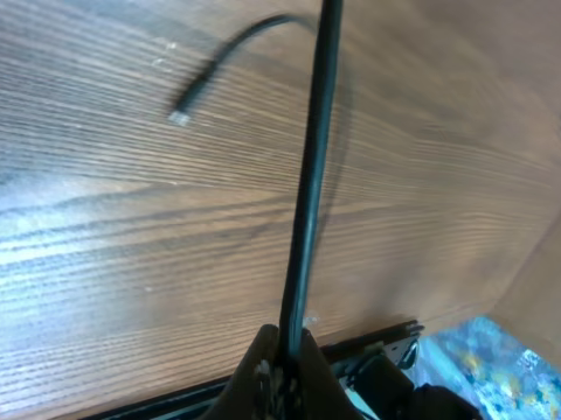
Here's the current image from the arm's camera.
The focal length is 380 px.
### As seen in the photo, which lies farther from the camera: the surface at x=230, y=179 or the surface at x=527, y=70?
the surface at x=527, y=70

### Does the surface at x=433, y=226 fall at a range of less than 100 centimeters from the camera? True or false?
true

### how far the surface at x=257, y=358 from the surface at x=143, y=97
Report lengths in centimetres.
approx. 17.0 centimeters

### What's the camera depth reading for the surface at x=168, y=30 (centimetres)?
approx. 19.2 centimeters

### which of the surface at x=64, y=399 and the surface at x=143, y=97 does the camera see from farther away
the surface at x=64, y=399

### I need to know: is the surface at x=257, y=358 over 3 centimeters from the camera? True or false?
true

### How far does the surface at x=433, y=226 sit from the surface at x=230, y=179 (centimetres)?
approx. 31.8 centimeters

